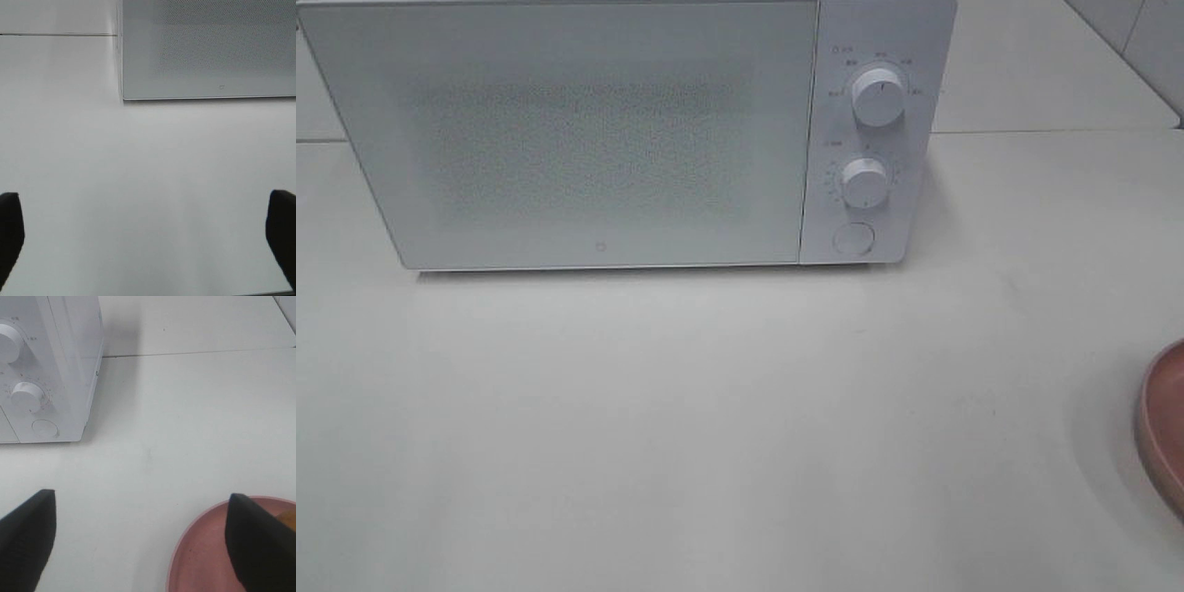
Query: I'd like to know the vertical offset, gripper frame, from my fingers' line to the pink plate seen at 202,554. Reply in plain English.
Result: 0.162m down.
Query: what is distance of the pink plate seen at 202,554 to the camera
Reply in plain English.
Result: It's roughly 0.323m from the lens.
